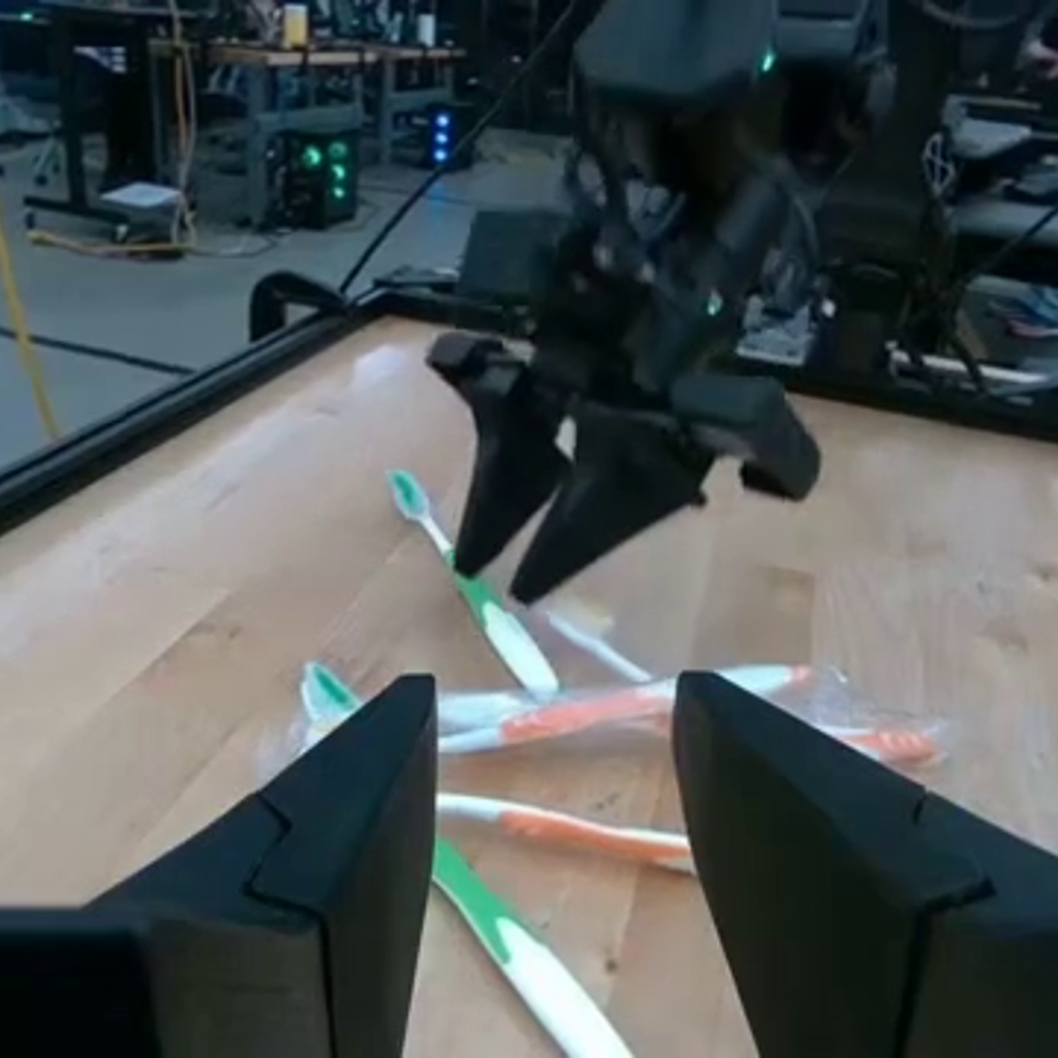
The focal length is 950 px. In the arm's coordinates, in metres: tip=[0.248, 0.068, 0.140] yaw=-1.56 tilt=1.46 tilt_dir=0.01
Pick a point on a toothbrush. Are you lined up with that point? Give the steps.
Toothbrush: at (504, 630)
Spot straight below the gripper: below the image
Offset right in the image ≈ 0.016 m
Offset up in the image ≈ 0.242 m
Image right, in the arm's axes = (cos(yaw), sin(yaw)) = (cos(-1.56), sin(-1.56)) = (0.011, -1.000)
Image up, in the arm's axes = (-sin(yaw), cos(yaw)) = (1.000, 0.011)
Move = offset right × image right + offset up × image up = 0.016 × (0.011, -1.000) + 0.242 × (1.000, 0.011) = (0.242, -0.013) m
Goal = tip + move = (0.248, 0.068) + (0.242, -0.013) = (0.490, 0.055) m
Distance to move = √(0.242² + (-0.013)²) = 0.242 m
Lined up (within 0.02 m)? 0.242 ≥ 0.02, so no
